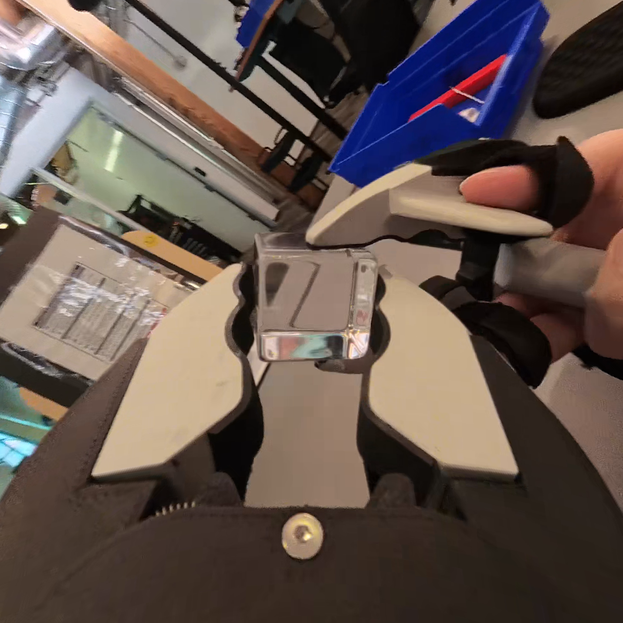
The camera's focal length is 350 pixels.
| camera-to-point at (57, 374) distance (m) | 0.577 |
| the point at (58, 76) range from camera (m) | 3.428 |
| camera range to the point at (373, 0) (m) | 1.014 |
